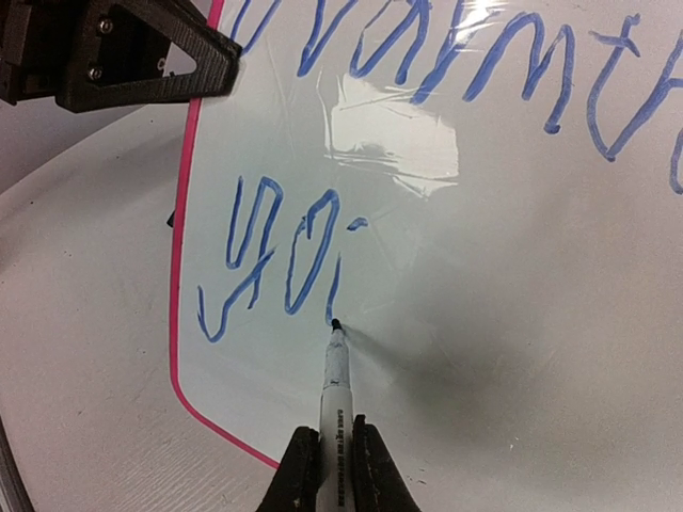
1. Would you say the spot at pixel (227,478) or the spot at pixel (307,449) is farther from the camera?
The spot at pixel (227,478).
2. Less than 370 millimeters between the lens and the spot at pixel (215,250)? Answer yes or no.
Yes.
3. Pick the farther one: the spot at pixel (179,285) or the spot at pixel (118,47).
The spot at pixel (179,285).
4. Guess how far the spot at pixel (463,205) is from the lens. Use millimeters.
110 millimeters.
